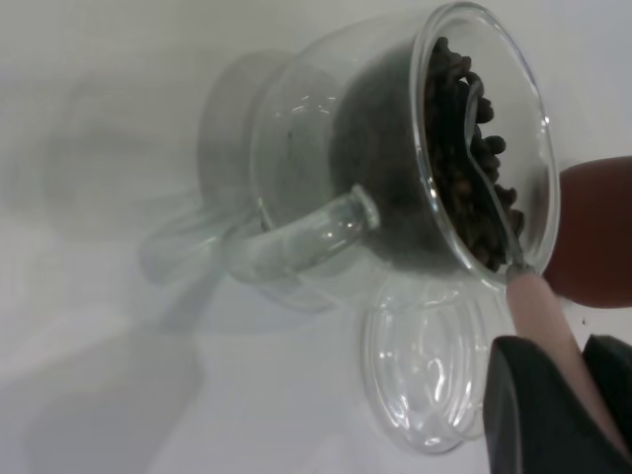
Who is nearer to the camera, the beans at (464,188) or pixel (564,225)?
beans at (464,188)

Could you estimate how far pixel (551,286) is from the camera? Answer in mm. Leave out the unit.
371

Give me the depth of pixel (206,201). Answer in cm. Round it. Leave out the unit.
20

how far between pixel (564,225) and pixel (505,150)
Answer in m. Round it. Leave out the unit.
0.16

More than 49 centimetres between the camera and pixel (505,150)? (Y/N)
N

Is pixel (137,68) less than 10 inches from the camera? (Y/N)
Y

